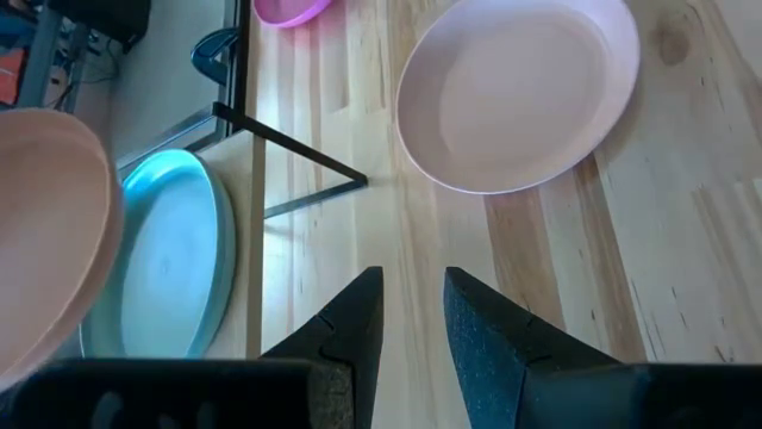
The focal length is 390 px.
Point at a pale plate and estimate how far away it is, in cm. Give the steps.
Location: (517, 82)
Edge pixels: (398, 97), (629, 97)
Size in pixels = 629 - 398 = 231 px
True size: about 19.1 cm
Depth = focal length * true size / size in pixels = 390 * 19.1 / 231 = 32.2 cm
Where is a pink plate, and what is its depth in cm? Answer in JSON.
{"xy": [60, 186], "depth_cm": 24.8}
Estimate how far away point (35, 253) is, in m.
0.238
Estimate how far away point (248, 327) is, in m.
0.238
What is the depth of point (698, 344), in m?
0.232
